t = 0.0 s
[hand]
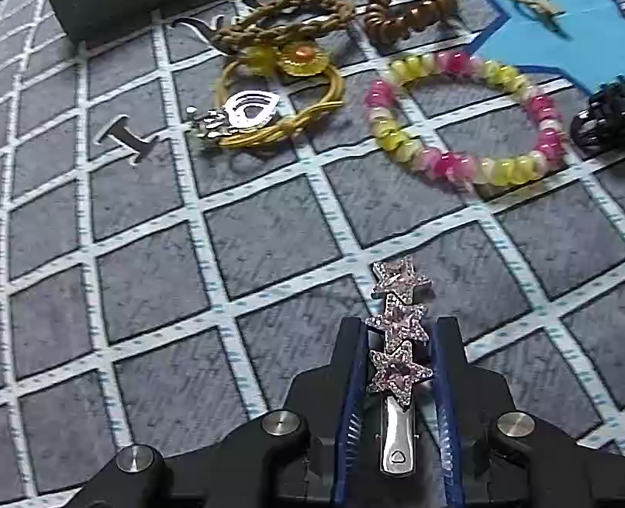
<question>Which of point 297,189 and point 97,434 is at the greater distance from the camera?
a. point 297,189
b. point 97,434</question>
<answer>a</answer>
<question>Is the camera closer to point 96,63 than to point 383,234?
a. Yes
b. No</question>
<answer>b</answer>
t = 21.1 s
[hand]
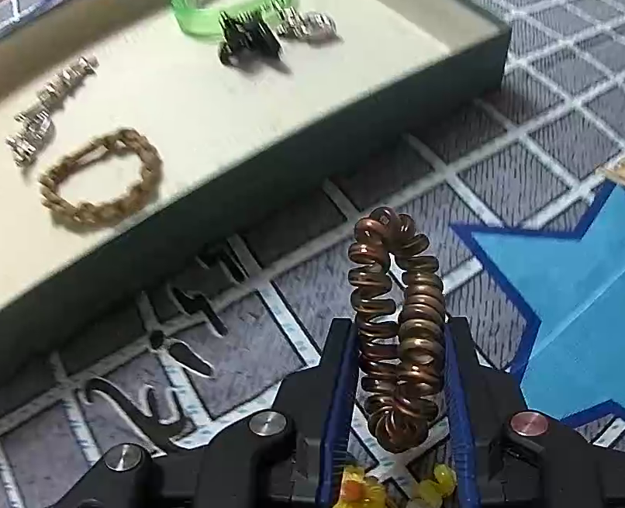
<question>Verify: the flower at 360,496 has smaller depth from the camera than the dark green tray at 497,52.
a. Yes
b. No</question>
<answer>a</answer>
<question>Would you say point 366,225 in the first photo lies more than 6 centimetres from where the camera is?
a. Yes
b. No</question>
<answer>a</answer>
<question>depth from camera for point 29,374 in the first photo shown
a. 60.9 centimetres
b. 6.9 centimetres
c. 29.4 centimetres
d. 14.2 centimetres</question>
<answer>d</answer>
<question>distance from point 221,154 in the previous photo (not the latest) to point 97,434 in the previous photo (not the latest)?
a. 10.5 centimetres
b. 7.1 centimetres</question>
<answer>a</answer>
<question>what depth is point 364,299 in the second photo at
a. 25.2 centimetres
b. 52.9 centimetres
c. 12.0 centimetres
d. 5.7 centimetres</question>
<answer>c</answer>
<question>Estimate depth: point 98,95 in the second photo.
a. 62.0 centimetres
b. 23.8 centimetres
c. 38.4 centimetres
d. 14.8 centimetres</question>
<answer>b</answer>
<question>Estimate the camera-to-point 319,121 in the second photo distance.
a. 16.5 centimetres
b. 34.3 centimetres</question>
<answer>a</answer>
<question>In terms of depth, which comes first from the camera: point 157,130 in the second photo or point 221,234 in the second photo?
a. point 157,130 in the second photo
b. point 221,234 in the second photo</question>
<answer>b</answer>
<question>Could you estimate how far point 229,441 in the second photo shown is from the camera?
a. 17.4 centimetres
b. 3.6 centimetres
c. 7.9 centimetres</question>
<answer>c</answer>
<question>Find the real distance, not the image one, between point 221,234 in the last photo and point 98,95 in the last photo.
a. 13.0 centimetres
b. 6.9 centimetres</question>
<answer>a</answer>
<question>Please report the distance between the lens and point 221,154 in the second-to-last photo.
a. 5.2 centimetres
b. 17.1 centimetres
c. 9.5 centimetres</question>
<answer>b</answer>
